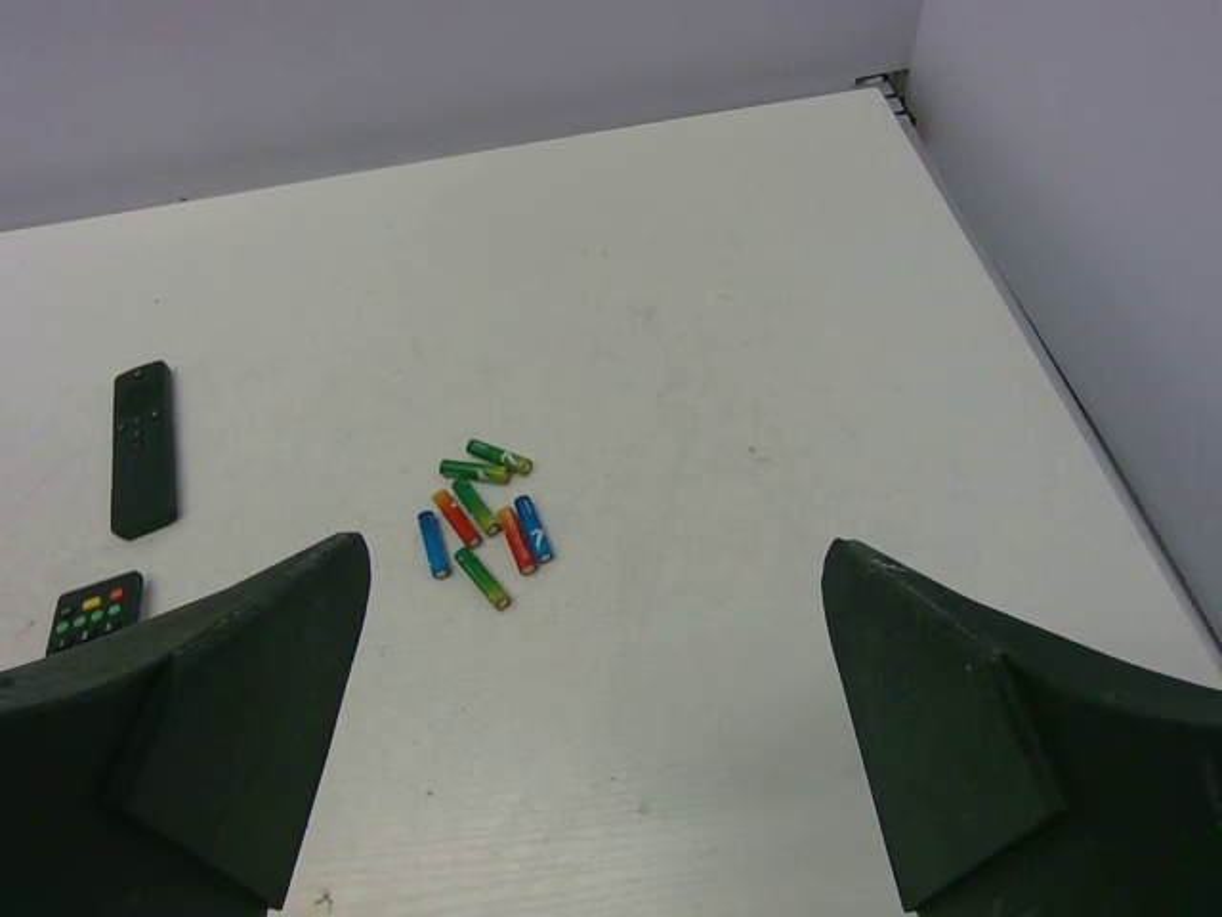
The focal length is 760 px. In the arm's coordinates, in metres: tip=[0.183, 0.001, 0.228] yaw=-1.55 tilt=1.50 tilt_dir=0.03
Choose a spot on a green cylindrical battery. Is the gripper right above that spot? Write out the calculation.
Green cylindrical battery: at (464, 558)
Where the gripper would land: (674, 804)
Error right in the image ≈ -0.108 m
Error up in the image ≈ 0.127 m
Image right, in the arm's axes = (cos(yaw), sin(yaw)) = (cos(-1.55), sin(-1.55)) = (0.021, -1.000)
Image up, in the arm's axes = (-sin(yaw), cos(yaw)) = (1.000, 0.021)
Move = error right × image right + error up × image up = -0.108 × (0.021, -1.000) + 0.127 × (1.000, 0.021) = (0.125, 0.111) m
New position = tip + move = (0.183, 0.001) + (0.125, 0.111) = (0.308, 0.112) m
Distance to move = √(0.125² + 0.111²) = 0.167 m
Lined up (within 0.02 m)? 0.167 ≥ 0.02, so no
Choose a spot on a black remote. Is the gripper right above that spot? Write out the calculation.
Black remote: at (142, 478)
Where the gripper would land: (674, 804)
Error right in the image ≈ -0.328 m
Error up in the image ≈ 0.198 m
Image right, in the arm's axes = (cos(yaw), sin(yaw)) = (cos(-1.55), sin(-1.55)) = (0.021, -1.000)
Image up, in the arm's axes = (-sin(yaw), cos(yaw)) = (1.000, 0.021)
Move = error right × image right + error up × image up = -0.328 × (0.021, -1.000) + 0.198 × (1.000, 0.021) = (0.191, 0.332) m
New position = tip + move = (0.183, 0.001) + (0.191, 0.332) = (0.374, 0.333) m
Distance to move = √(0.191² + 0.332²) = 0.383 m
Lined up (within 0.02 m)? 0.383 ≥ 0.02, so no
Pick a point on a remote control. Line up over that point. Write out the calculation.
Remote control: at (100, 610)
Where the gripper would land: (674, 804)
Error right in the image ≈ -0.314 m
Error up in the image ≈ 0.105 m
Image right, in the arm's axes = (cos(yaw), sin(yaw)) = (cos(-1.55), sin(-1.55)) = (0.021, -1.000)
Image up, in the arm's axes = (-sin(yaw), cos(yaw)) = (1.000, 0.021)
Move = error right × image right + error up × image up = -0.314 × (0.021, -1.000) + 0.105 × (1.000, 0.021) = (0.098, 0.316) m
New position = tip + move = (0.183, 0.001) + (0.098, 0.316) = (0.281, 0.317) m
Distance to move = √(0.098² + 0.316²) = 0.331 m
Lined up already (within 0.02 m)? 0.331 ≥ 0.02, so no
